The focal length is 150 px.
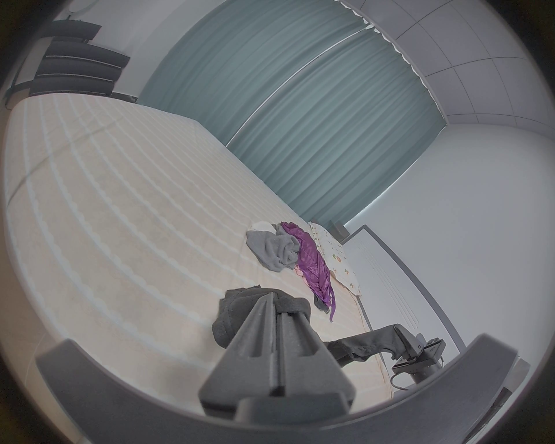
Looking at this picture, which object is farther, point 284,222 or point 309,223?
point 309,223

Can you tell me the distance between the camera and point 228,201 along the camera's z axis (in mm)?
614

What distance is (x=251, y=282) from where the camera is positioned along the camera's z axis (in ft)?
1.320

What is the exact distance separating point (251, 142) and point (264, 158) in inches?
8.77

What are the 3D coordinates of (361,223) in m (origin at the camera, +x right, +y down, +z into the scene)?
(0.981, 0.012, 1.597)

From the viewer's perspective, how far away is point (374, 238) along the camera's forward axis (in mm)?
1268

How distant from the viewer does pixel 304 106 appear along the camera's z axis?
131.7 cm

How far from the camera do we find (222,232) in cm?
45.5

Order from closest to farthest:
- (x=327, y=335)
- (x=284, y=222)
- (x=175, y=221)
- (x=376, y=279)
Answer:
(x=175, y=221) < (x=327, y=335) < (x=284, y=222) < (x=376, y=279)

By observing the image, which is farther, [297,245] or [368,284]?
[368,284]

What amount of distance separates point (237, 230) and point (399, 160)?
6.728 ft

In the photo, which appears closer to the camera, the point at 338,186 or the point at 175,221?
the point at 175,221

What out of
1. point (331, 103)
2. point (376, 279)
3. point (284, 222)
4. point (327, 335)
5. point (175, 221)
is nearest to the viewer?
point (175, 221)

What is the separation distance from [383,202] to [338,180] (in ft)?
1.952

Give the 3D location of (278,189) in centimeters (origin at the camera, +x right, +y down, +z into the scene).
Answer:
(1.3, -37.6, 170.9)

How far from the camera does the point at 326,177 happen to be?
1.623 meters

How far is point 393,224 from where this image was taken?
3.948 ft

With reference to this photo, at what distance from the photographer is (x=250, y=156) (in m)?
1.567

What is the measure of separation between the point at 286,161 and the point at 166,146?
1.260 metres

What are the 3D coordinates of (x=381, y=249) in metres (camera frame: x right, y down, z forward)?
(0.911, 0.235, 1.127)

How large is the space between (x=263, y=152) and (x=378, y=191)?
148.3 cm

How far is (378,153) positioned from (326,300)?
1.720m

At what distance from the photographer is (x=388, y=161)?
1.477m
